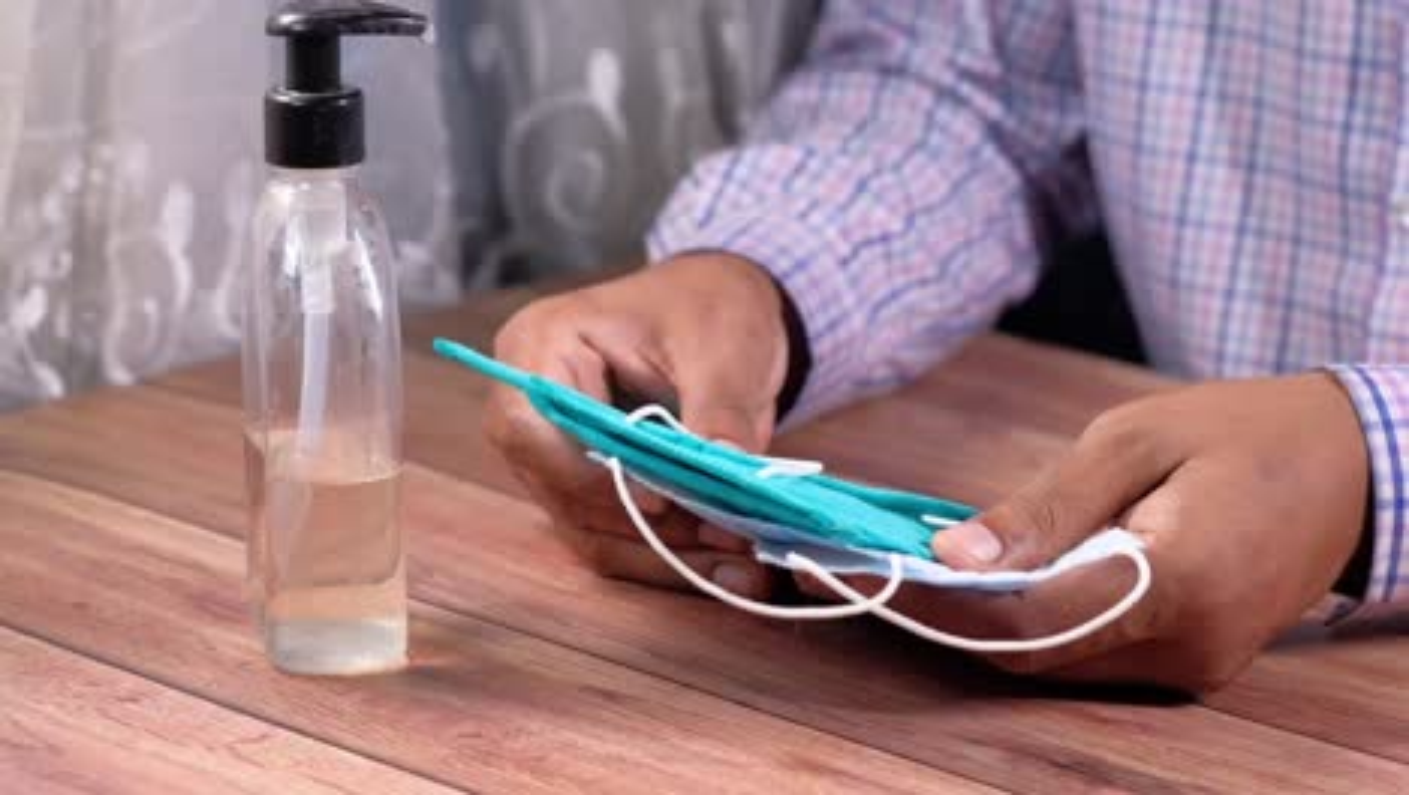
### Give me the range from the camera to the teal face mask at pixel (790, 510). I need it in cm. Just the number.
95

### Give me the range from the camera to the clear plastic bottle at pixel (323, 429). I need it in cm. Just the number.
96

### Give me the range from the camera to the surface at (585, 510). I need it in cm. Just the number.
104

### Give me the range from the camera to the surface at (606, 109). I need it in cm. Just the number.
139

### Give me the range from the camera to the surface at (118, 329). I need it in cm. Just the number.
121

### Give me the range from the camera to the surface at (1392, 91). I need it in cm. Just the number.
125

